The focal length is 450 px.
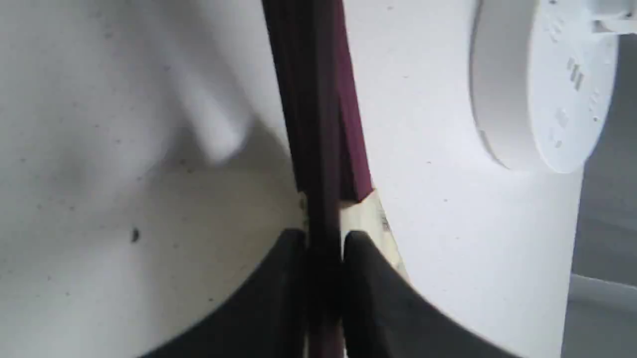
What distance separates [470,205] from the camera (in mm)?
281

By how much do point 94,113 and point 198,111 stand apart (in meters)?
0.031

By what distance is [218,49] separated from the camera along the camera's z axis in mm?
148

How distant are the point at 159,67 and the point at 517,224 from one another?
0.289 meters

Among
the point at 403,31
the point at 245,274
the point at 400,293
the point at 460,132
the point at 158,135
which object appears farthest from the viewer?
the point at 460,132

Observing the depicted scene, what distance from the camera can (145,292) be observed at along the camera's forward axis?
14.2cm

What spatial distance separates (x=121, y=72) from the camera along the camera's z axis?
0.128m

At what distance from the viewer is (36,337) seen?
122 millimetres

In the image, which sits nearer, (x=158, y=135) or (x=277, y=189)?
(x=158, y=135)

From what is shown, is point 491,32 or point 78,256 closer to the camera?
point 78,256

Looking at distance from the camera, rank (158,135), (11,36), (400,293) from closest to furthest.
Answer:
(400,293) → (11,36) → (158,135)

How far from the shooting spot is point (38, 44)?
11.4 centimetres

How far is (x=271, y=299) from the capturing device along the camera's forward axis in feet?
0.259

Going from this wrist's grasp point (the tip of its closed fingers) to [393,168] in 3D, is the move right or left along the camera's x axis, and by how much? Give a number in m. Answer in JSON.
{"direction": "right", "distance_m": 0.035}

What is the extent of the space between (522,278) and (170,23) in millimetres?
324

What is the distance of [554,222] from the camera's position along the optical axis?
0.390 meters

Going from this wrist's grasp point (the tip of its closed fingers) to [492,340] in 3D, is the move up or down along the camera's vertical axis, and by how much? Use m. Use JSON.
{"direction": "down", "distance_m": 0.102}

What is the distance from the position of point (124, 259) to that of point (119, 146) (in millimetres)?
34

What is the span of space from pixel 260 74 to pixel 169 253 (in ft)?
0.223

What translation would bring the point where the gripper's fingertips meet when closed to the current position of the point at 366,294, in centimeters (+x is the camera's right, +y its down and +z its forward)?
(0.8, -0.4, -3.9)

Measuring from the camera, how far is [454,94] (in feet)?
0.825

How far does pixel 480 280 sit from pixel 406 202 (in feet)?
0.357

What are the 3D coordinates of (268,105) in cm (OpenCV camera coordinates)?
(-2.0, -1.8, 16.5)

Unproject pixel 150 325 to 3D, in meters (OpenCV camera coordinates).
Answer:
(-0.055, 0.054, 0.144)

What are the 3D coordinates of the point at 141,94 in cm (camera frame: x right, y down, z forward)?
(-5.3, -1.8, 13.3)

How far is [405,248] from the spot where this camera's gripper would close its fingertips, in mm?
126

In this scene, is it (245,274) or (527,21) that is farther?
(527,21)
